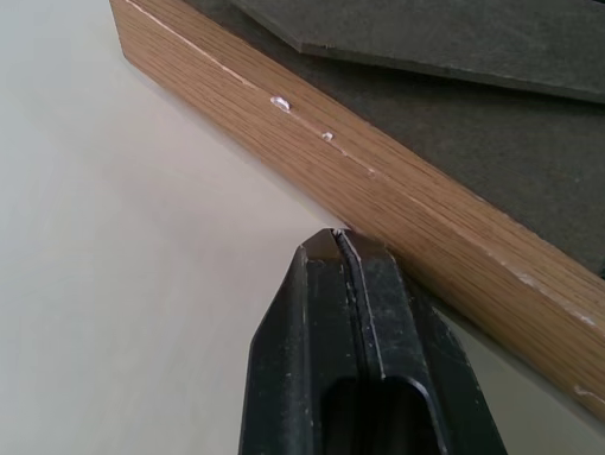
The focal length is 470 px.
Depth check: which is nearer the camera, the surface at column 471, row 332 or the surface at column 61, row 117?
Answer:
the surface at column 471, row 332
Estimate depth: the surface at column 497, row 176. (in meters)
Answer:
0.096 m
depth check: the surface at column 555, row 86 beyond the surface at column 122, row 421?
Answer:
yes
